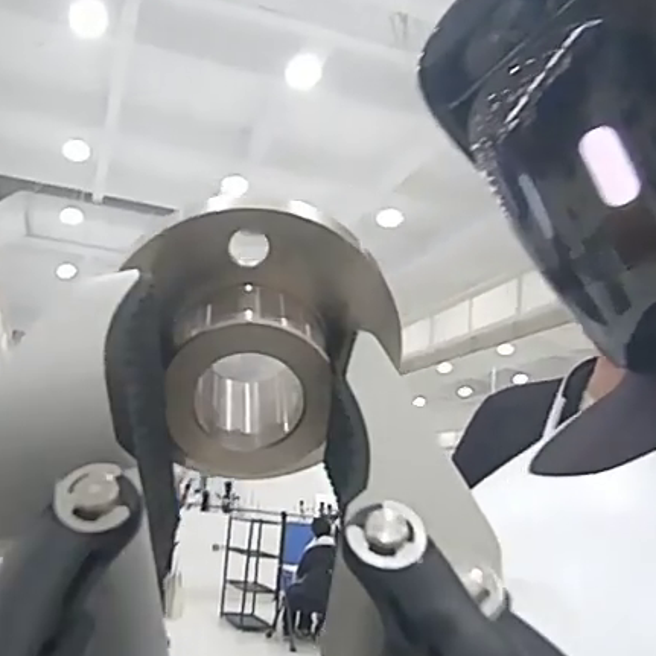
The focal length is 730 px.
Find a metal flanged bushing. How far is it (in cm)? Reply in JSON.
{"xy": [261, 291], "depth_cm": 12.6}
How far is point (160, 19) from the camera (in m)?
5.428
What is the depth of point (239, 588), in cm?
695.4
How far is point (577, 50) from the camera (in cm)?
32.8
